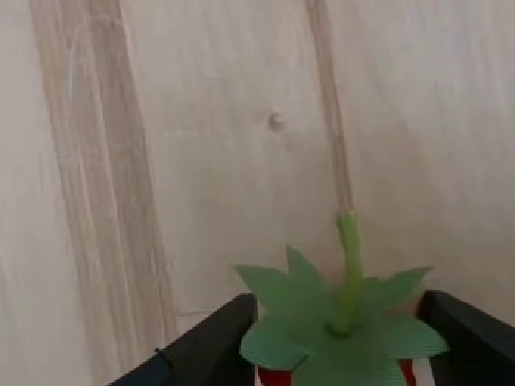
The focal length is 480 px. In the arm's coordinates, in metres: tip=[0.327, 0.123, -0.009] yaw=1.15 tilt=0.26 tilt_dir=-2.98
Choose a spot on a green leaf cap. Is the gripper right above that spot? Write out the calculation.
Green leaf cap: pixel (340, 332)
Spot straight below the gripper: (341, 311)
Error right in the image ≈ 0.001 m
Error up in the image ≈ -0.002 m
Image right, in the arm's axes = (cos(yaw), sin(yaw)) = (cos(1.15), sin(1.15)) = (0.408, 0.913)
Image up, in the arm's axes = (-sin(yaw), cos(yaw)) = (-0.913, 0.408)
Move = error right · image right + error up · image up = 0.001 · (0.408, 0.913) + (-0.002) · (-0.913, 0.408) = (0.002, 0.000) m
Goal = tip + move = (0.327, 0.123) + (0.002, 0.000) = (0.329, 0.123) m
Distance to move = √(0.002² + 0.000²) = 0.002 m
Lined up (within 0.02 m)? 0.002 < 0.02, so yes
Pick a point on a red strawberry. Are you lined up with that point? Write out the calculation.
Red strawberry: pixel (329, 361)
Spot straight below the gripper: (341, 311)
Error right in the image ≈ -0.002 m
Error up in the image ≈ -0.006 m
Image right, in the arm's axes = (cos(yaw), sin(yaw)) = (cos(1.15), sin(1.15)) = (0.408, 0.913)
Image up, in the arm's axes = (-sin(yaw), cos(yaw)) = (-0.913, 0.408)
Move = error right · image right + error up · image up = -0.002 · (0.408, 0.913) + (-0.006) · (-0.913, 0.408) = (0.005, -0.004) m
Goal = tip + move = (0.327, 0.123) + (0.005, -0.004) = (0.332, 0.119) m
Distance to move = √(0.005² + (-0.004)²) = 0.006 m
Lined up (within 0.02 m)? 0.006 < 0.02, so yes
